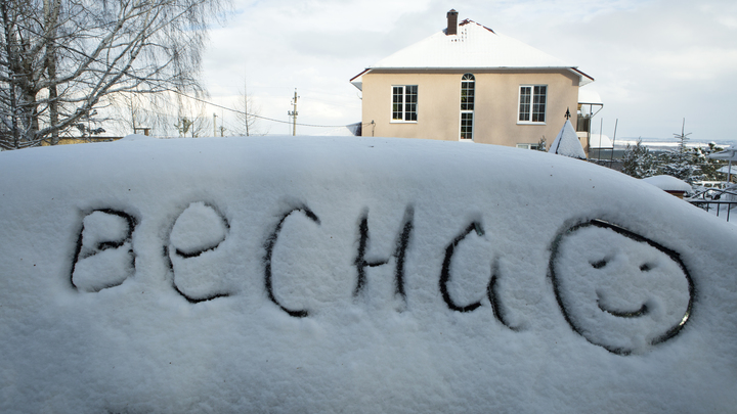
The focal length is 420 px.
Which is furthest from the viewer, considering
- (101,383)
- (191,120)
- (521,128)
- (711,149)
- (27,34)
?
(711,149)

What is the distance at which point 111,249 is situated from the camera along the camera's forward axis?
1.35 metres

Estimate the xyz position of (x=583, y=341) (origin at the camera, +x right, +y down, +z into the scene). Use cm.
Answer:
(65, 41, 127)

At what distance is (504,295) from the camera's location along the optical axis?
1311 millimetres

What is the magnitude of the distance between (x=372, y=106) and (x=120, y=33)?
1029 cm

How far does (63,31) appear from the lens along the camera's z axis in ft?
32.1

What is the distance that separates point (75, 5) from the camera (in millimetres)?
10094

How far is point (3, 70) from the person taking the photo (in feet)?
28.0

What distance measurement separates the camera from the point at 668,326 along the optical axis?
128 centimetres

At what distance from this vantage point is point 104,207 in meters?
1.36

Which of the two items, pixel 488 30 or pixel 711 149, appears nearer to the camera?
pixel 488 30

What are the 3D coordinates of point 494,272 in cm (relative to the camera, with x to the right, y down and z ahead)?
(39, 20, 132)

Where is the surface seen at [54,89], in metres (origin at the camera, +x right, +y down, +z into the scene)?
(-7.37, -2.76, 9.96)

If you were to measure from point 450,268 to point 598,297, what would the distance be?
456 millimetres

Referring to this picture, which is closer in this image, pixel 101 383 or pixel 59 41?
pixel 101 383

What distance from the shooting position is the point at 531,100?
1816 cm

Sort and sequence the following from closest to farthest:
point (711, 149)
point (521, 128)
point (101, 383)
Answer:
point (101, 383)
point (521, 128)
point (711, 149)

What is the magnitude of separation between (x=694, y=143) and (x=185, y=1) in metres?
23.9

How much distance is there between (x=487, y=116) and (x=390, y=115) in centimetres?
421

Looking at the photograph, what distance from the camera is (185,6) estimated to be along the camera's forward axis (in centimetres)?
1164

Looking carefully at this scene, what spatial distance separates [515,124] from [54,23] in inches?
626

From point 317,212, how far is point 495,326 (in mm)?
652

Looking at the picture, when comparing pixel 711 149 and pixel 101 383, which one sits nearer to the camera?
pixel 101 383
